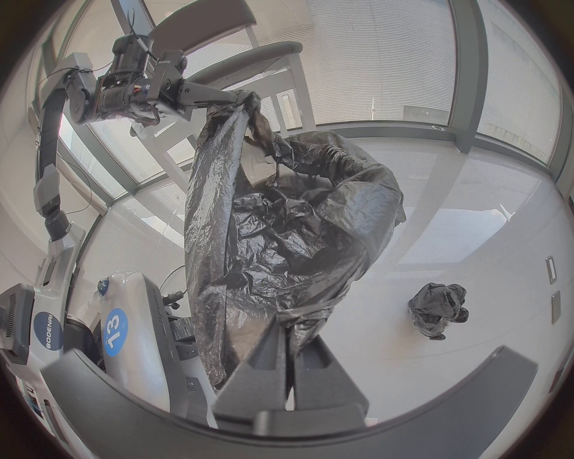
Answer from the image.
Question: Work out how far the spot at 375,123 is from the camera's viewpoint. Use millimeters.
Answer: 624 millimetres

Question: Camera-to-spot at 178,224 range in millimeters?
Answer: 706 millimetres

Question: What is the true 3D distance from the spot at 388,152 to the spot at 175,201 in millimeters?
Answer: 1217 millimetres

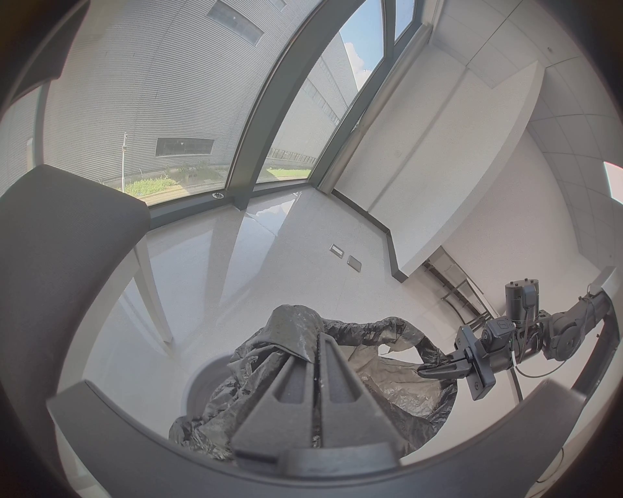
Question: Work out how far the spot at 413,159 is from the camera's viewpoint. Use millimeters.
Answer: 1860 millimetres

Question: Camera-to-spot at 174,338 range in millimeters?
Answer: 375 millimetres

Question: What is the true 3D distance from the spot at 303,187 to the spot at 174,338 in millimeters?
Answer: 1936 millimetres

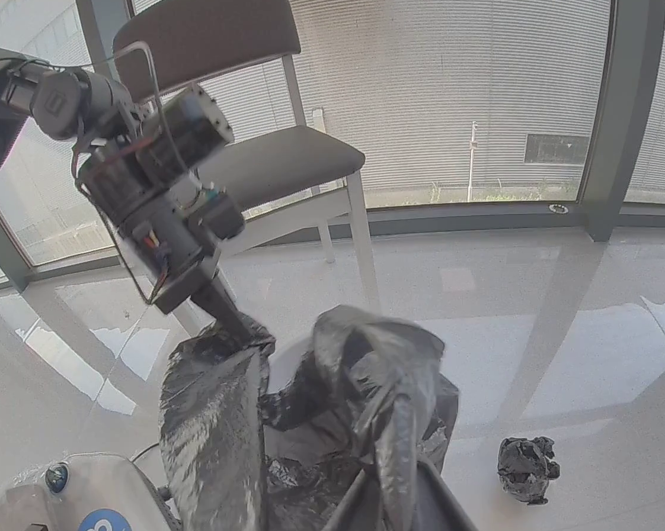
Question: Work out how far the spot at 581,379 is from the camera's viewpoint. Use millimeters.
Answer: 482 millimetres

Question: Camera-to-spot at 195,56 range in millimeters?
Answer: 575 millimetres

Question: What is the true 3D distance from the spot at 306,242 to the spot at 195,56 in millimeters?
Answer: 686 millimetres

